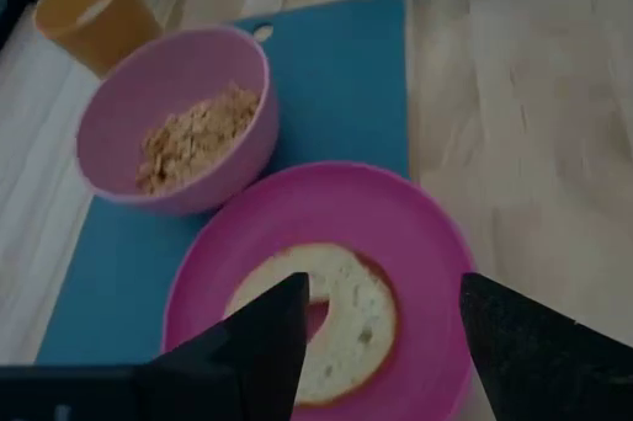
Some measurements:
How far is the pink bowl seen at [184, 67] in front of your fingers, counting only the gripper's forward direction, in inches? It's 9.8 inches.
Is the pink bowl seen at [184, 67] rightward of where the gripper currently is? no
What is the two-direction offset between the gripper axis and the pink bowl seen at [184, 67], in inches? Go 5.9 inches left and 2.6 inches up.
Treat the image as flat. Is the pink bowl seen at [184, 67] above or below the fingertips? In the image, the pink bowl seen at [184, 67] is above the fingertips.
